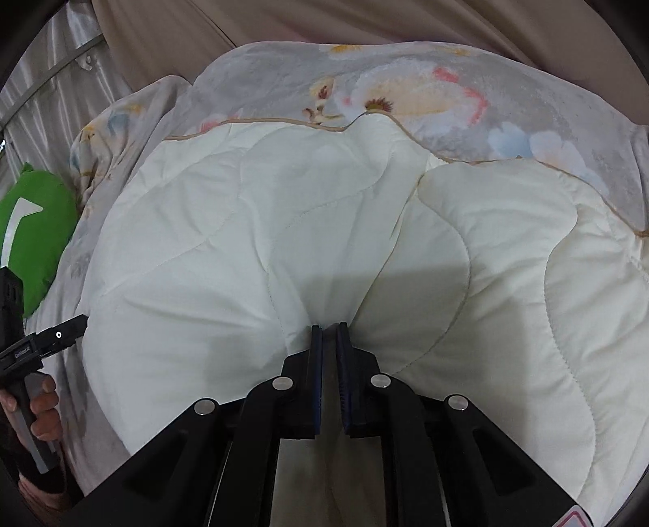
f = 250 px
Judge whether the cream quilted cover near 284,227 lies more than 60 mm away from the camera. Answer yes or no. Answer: yes
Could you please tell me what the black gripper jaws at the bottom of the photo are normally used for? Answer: They are normally used for grasping and holding objects.
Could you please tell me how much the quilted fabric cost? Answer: Sorry, the photo can't tell me that.
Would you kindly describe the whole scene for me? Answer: A black two-jaw gripper is reaching in from the bottom and pinching a cream quilted fabric with wavy stitching. Behind it lie a grey floral cloth and a plain beige one. At the left, a hand is near another black gripper, and there is a green object with a white mark.
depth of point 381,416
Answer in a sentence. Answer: Point 381,416 lies at roughly 65 mm from the camera.
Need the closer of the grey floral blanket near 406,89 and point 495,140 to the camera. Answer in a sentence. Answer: For the grey floral blanket near 406,89 versus point 495,140, closer to the camera is point 495,140.
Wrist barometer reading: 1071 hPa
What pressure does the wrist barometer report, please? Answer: The wrist barometer reports 1071 hPa.
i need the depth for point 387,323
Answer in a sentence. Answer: Measured from the camera, point 387,323 is 120 mm away.
